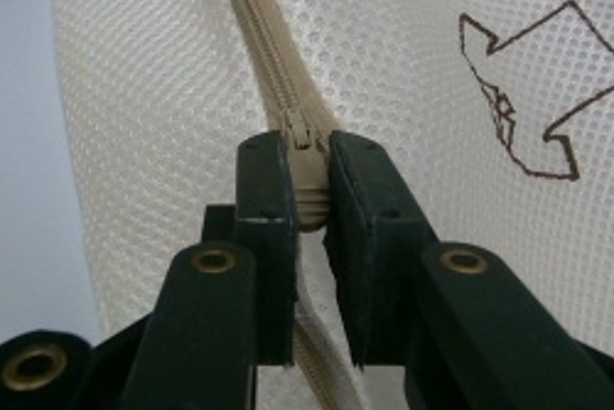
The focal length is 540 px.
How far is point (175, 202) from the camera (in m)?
0.121
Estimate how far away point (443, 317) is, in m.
0.062
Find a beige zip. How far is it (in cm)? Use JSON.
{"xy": [298, 111], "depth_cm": 10.3}
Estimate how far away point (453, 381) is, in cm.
6.1
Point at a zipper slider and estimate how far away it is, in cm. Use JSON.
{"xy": [308, 160], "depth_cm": 9.8}
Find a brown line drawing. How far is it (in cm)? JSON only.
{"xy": [497, 99], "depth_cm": 17.3}
